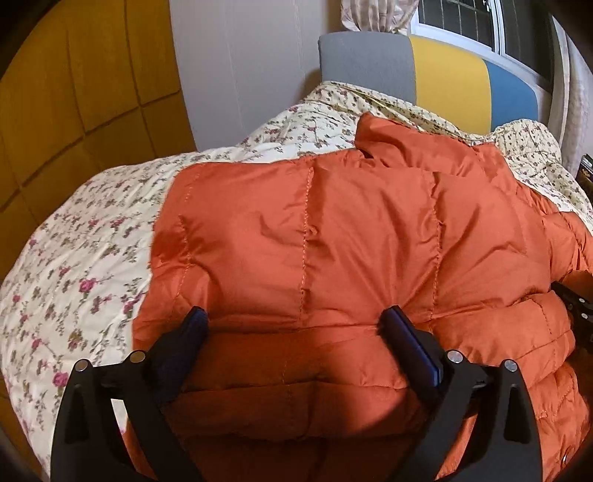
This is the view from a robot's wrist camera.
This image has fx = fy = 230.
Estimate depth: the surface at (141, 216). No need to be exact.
10 inches
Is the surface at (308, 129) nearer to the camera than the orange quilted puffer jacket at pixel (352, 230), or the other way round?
The orange quilted puffer jacket at pixel (352, 230)
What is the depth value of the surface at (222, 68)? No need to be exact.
40 inches
